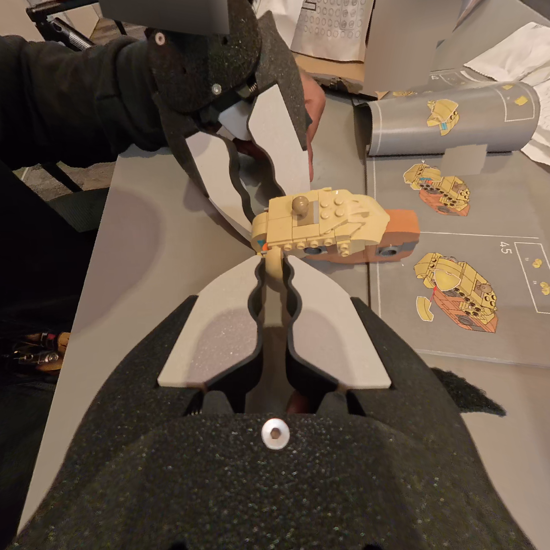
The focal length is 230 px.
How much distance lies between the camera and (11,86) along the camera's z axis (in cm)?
23.5

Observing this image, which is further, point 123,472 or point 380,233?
point 380,233

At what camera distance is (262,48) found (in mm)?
133

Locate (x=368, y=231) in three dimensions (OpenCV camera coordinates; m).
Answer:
(0.054, -0.025, 0.132)

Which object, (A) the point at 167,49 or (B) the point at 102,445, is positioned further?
(A) the point at 167,49

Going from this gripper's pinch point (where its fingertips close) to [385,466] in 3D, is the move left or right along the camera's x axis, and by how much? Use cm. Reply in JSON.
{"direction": "right", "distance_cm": 2.2}

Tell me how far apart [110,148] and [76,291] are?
0.174 m

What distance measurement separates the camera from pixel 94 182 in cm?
143.7

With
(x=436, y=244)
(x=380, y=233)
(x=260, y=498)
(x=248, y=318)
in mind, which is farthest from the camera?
(x=436, y=244)

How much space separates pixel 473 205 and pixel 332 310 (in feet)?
0.621

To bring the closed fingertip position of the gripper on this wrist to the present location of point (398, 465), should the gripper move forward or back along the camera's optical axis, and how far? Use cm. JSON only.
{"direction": "back", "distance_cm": 9.9}

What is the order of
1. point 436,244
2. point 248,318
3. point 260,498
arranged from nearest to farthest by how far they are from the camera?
point 260,498
point 248,318
point 436,244

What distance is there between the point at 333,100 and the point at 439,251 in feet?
0.730

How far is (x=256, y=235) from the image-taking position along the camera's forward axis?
15.0 cm

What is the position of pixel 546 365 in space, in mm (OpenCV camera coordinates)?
(165, 55, 140)

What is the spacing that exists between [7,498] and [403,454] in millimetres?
267

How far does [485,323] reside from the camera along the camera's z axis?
6.02 inches

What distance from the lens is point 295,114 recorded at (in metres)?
0.142

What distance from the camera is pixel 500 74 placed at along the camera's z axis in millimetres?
259

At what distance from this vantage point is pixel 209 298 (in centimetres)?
9.3

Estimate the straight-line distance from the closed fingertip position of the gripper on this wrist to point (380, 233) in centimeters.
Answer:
6.4

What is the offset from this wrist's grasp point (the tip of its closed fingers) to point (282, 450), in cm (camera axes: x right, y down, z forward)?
(0.2, 4.6, -9.7)

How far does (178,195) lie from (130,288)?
0.341 feet

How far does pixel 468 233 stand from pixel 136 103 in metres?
0.325

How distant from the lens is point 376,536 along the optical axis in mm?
38

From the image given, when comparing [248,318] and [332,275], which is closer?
[248,318]

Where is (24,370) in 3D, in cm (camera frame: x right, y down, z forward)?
(-20.9, 7.9, 19.2)
